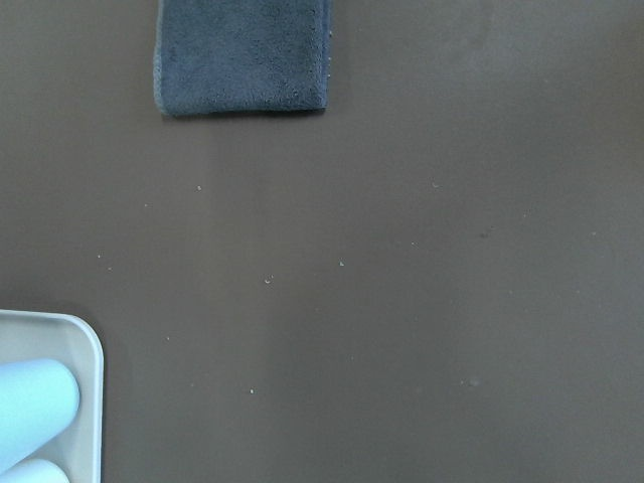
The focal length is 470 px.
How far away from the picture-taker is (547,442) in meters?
0.28

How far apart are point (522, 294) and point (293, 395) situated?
16.5cm

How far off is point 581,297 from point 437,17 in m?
0.20

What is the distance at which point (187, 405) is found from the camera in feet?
1.10

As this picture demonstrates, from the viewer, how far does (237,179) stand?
33.1 cm

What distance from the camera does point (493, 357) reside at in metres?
0.29

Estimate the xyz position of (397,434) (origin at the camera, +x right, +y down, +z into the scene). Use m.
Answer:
(0.049, 0.127, 0.304)

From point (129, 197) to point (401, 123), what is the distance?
20.7cm

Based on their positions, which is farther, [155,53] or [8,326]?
[8,326]

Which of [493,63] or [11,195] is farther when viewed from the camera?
[11,195]

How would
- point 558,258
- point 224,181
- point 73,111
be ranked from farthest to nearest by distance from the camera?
point 73,111
point 224,181
point 558,258

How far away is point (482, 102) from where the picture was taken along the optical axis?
0.30 metres

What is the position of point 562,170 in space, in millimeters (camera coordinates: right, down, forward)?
(147, -43, 285)

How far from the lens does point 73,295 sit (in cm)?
35.8

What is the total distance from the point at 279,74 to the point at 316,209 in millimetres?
94

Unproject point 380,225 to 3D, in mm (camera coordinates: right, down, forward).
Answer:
(38, -9, 309)

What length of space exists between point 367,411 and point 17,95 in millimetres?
364

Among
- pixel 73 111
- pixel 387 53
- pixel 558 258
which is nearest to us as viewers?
pixel 558 258

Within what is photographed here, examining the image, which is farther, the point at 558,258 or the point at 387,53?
the point at 387,53

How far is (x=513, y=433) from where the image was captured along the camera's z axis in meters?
0.29

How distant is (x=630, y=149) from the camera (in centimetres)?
27.8

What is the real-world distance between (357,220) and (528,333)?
12.8 centimetres

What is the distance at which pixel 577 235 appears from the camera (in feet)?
0.93
